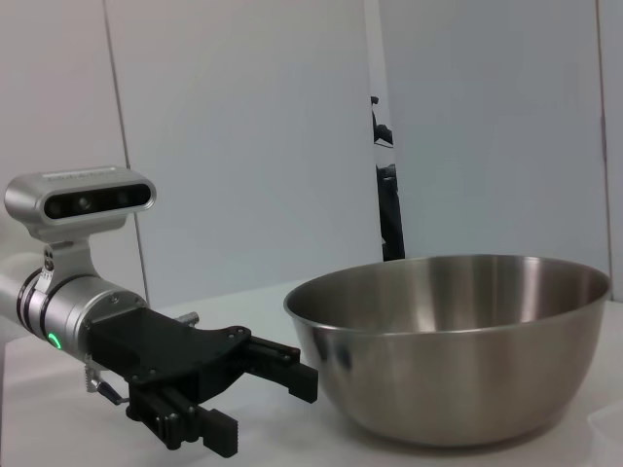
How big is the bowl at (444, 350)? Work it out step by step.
Physical size: about 18.9 cm
Edge pixels: (307, 357), (595, 345)
Apparent size = sqrt((595 - 307)^2 + (357 - 345)^2) = 288 px
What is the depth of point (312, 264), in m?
0.982
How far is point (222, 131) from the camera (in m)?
0.889
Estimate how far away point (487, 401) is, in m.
0.359
